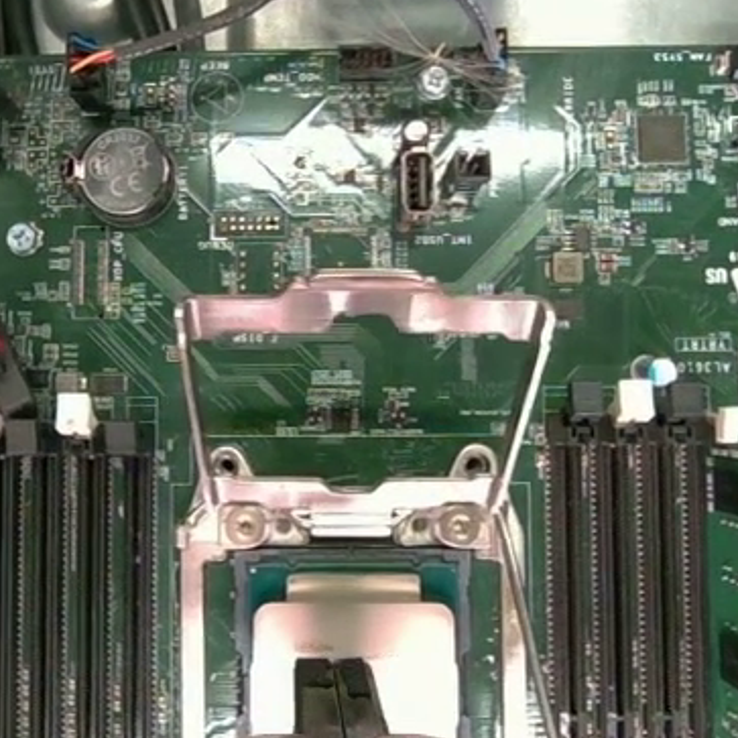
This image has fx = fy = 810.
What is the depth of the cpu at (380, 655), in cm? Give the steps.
True size ≈ 4.3 cm
Edge pixels: (253, 650), (456, 658)
Size in pixels = sqrt((456 - 253)^2 + (658 - 650)^2) = 203 px
Distance from the camera = focal length * true size / size in pixels = 810 * 4.3 / 203 = 17.2 cm
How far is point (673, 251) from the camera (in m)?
0.182
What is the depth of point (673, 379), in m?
0.172
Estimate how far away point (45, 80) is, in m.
0.187
